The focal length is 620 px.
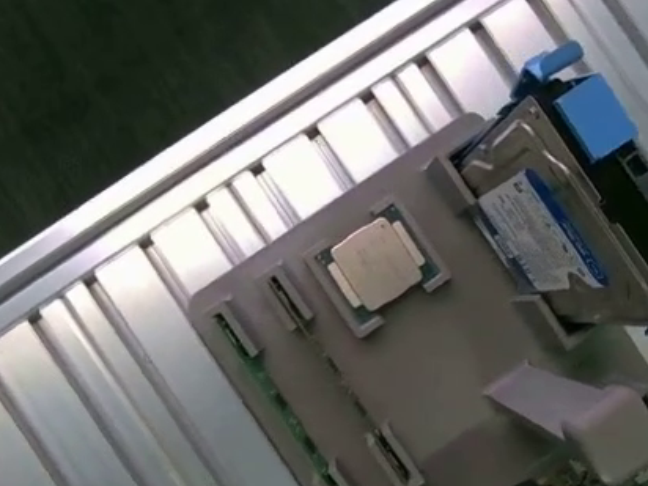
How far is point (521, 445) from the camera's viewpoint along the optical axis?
0.354 metres

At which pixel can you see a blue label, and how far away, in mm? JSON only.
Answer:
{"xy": [546, 235], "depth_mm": 276}

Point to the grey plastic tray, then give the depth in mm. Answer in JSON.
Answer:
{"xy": [469, 367], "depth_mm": 358}

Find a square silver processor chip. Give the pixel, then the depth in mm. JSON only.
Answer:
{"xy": [375, 266], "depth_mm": 350}

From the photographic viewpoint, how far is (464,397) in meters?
0.356

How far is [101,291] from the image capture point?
37.7 centimetres

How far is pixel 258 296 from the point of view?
363 millimetres

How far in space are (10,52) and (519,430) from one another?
1293mm

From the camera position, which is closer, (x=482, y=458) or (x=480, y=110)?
(x=482, y=458)

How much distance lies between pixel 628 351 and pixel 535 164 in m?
0.178

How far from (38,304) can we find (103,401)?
70 millimetres

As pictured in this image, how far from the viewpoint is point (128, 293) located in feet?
1.219

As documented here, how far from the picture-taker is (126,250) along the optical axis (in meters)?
0.375

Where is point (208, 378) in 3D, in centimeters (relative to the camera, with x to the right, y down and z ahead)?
(-6.8, 8.0, 36.5)

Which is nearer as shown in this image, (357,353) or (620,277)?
(620,277)

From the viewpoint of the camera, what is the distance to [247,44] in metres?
1.281

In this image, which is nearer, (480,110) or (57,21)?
(480,110)

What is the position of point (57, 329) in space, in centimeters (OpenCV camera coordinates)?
(-15.9, 5.2, 37.0)

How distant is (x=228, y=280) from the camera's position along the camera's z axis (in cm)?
36.5

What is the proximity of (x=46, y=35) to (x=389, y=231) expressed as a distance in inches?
46.74
